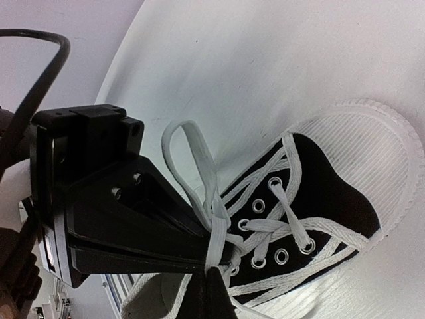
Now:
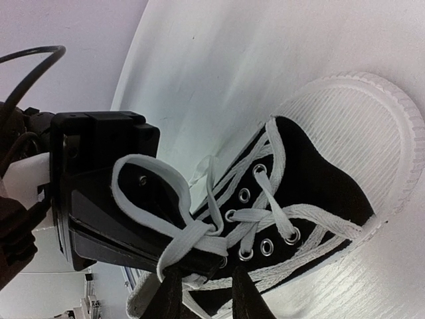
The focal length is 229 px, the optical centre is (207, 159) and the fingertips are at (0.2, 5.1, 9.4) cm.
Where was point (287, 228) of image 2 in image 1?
[303, 239]
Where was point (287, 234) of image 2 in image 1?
[304, 244]
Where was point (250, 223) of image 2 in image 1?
[264, 233]
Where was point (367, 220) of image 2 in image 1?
[373, 233]
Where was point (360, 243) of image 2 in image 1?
[364, 253]
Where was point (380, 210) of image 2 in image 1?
[386, 225]
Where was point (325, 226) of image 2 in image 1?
[339, 238]
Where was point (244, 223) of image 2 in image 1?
[259, 233]
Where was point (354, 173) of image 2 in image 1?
[367, 193]
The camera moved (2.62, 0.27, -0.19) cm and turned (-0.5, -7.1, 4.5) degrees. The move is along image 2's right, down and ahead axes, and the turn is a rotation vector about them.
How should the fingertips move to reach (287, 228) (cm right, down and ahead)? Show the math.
Match in image 1: (303, 239)
Lens distortion: too large to triangulate
Depth by eye ≈ 9.6 cm
Right of the camera ≈ 3.6 cm
Down from the camera ≈ 3.1 cm
From the fingertips = (right, down, depth) - fingertips = (3.6, 3.1, 9.6) - (0.2, 5.1, 9.4) = (3.4, -2.0, 0.2) cm
If I closed now, would that point be between the fingertips? maybe
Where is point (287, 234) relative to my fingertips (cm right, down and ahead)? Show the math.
Match in image 1: (304, 244)
Lens distortion: too large to triangulate
Depth by eye ≈ 9.6 cm
Right of the camera ≈ 3.6 cm
Down from the camera ≈ 3.4 cm
From the fingertips = (right, down, depth) - fingertips = (3.6, 3.4, 9.6) - (0.2, 5.1, 9.4) = (3.4, -1.7, 0.2) cm
If I closed now, would that point be between the fingertips? maybe
